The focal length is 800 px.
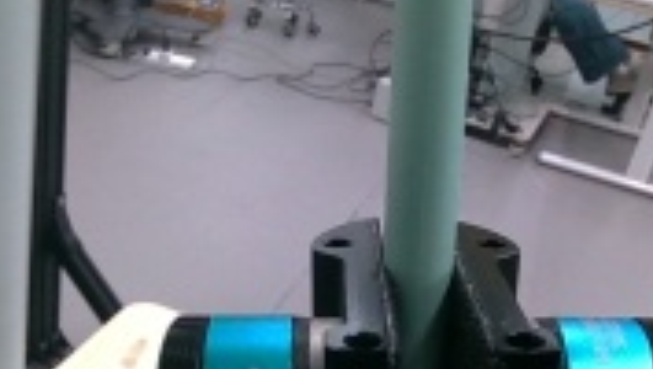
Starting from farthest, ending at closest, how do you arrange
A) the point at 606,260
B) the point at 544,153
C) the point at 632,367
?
the point at 544,153 → the point at 606,260 → the point at 632,367

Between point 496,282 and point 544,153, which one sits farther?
point 544,153

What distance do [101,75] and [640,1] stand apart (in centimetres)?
193.4

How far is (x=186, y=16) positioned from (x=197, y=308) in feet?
7.165

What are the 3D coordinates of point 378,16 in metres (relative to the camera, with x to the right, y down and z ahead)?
(0.302, -0.965, 4.745)

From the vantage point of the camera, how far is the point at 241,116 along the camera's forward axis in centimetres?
290.9

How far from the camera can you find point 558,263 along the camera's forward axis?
2.345 metres

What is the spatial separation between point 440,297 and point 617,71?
13.674ft

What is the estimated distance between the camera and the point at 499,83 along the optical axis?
3318 mm

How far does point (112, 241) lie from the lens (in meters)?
1.966

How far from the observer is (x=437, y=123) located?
0.091m

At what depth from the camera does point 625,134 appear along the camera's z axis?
3665mm

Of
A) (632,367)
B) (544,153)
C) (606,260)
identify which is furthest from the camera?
(544,153)

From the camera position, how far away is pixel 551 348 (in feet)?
0.259

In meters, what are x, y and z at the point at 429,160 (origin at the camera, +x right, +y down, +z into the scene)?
(0.012, -0.003, 0.092)

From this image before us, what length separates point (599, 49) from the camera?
3835 mm

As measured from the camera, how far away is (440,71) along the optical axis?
0.294 ft

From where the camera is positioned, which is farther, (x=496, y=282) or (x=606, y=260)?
(x=606, y=260)

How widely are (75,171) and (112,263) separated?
0.490 m

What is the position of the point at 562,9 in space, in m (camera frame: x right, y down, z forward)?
(1.090, -0.801, 3.759)

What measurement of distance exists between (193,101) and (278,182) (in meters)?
0.662

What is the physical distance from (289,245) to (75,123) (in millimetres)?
898

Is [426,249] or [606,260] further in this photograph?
[606,260]
